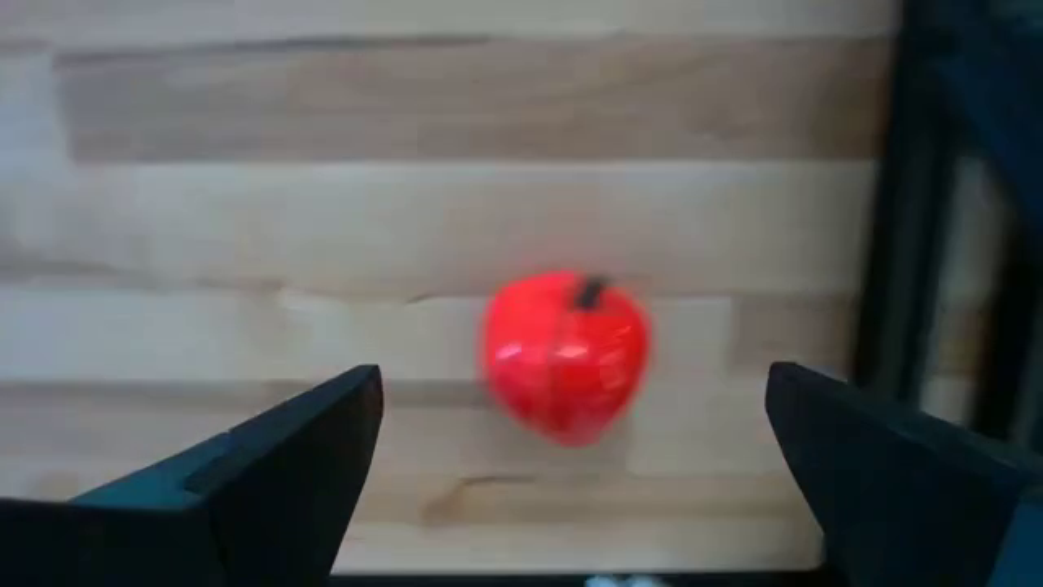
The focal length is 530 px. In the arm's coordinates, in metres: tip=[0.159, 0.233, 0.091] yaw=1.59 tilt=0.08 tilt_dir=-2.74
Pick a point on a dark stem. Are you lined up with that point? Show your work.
Dark stem: at (590, 292)
Spot straight below the gripper: (566, 294)
Gap right in the picture: about 0.008 m
Gap up in the picture: about 0.000 m
Picture right, in the arm's axes = (cos(yaw), sin(yaw)) = (cos(1.59), sin(1.59)) = (-0.019, 1.000)
Picture up, in the arm's axes = (-sin(yaw), cos(yaw)) = (-1.000, -0.019)
Move = gap right * picture right + gap up * picture up = 0.008 * (-0.019, 1.000) + 0.000 * (-1.000, -0.019) = (0.000, 0.008) m
New position = tip + move = (0.159, 0.233) + (0.000, 0.008) = (0.159, 0.241) m
Length of the move = sqrt(0.000^2 + 0.008^2) = 0.008 m
Lined up (within 0.02 m)? 0.008 < 0.02, so yes
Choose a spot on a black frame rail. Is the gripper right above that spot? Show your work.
Black frame rail: at (929, 245)
Spot straight below the gripper: (566, 294)
Gap right in the picture: about 0.140 m
Gap up in the picture: about 0.010 m
Picture right, in the arm's axes = (cos(yaw), sin(yaw)) = (cos(1.59), sin(1.59)) = (-0.019, 1.000)
Picture up, in the arm's axes = (-sin(yaw), cos(yaw)) = (-1.000, -0.019)
Move = gap right * picture right + gap up * picture up = 0.140 * (-0.019, 1.000) + 0.010 * (-1.000, -0.019) = (-0.013, 0.140) m
New position = tip + move = (0.159, 0.233) + (-0.013, 0.140) = (0.146, 0.373) m
Length of the move = sqrt((-0.013)^2 + 0.140^2) = 0.141 m
Lined up (within 0.02 m)? 0.141 >= 0.02, so no
